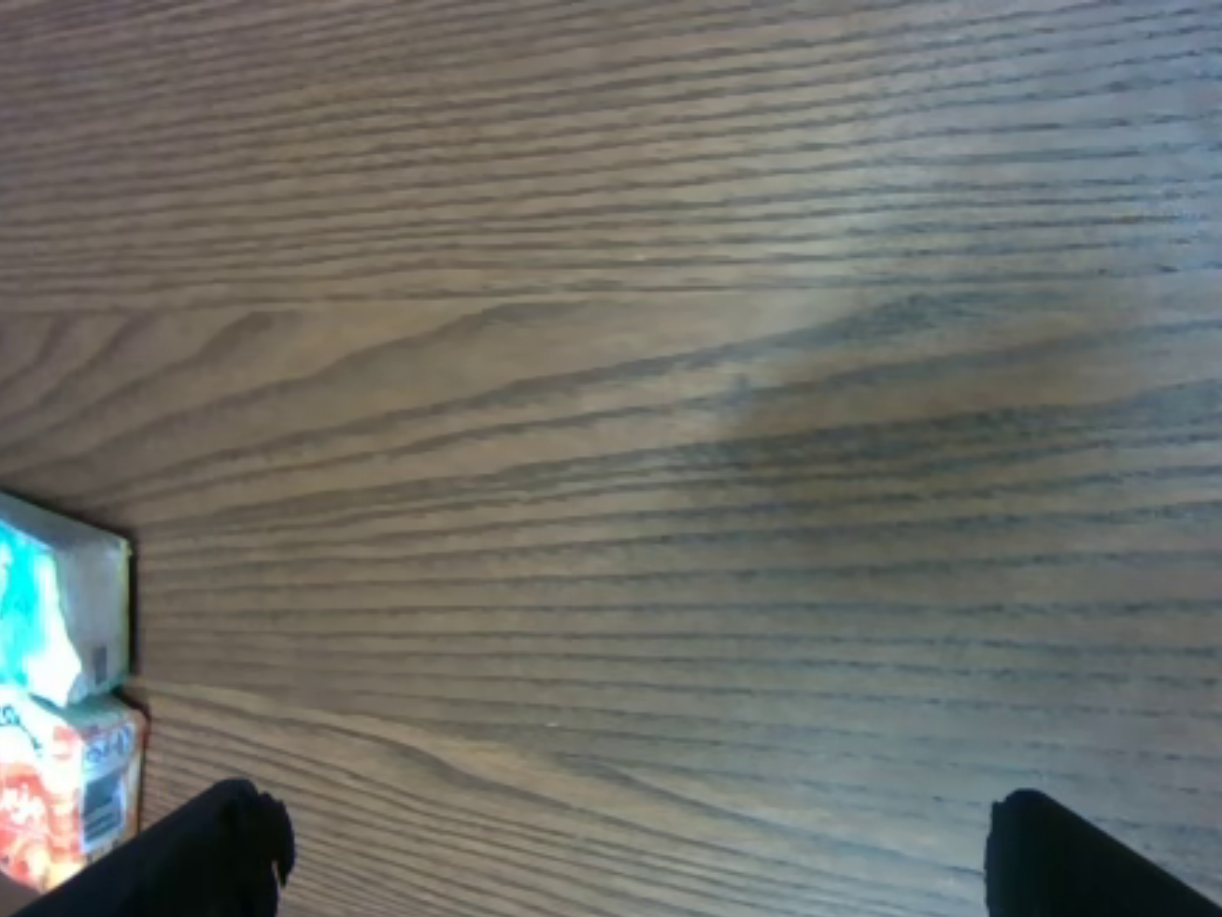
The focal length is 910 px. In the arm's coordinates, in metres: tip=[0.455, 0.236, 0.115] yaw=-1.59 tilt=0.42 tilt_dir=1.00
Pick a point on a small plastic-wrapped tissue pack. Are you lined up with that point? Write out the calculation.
Small plastic-wrapped tissue pack: at (23, 570)
Where the gripper would land: (848, 552)
Offset right in the picture ≈ -0.244 m
Offset up in the picture ≈ -0.026 m
Picture right, in the arm's axes = (cos(yaw), sin(yaw)) = (cos(-1.59), sin(-1.59)) = (-0.019, -1.000)
Picture up, in the arm's axes = (-sin(yaw), cos(yaw)) = (1.000, -0.019)
Move = offset right × picture right + offset up × picture up = -0.244 × (-0.019, -1.000) + (-0.026) × (1.000, -0.019) = (-0.021, 0.244) m
New position = tip + move = (0.455, 0.236) + (-0.021, 0.244) = (0.434, 0.480) m
Distance to move = √((-0.021)² + 0.244²) = 0.245 m
Lined up (within 0.02 m)? 0.245 ≥ 0.02, so no
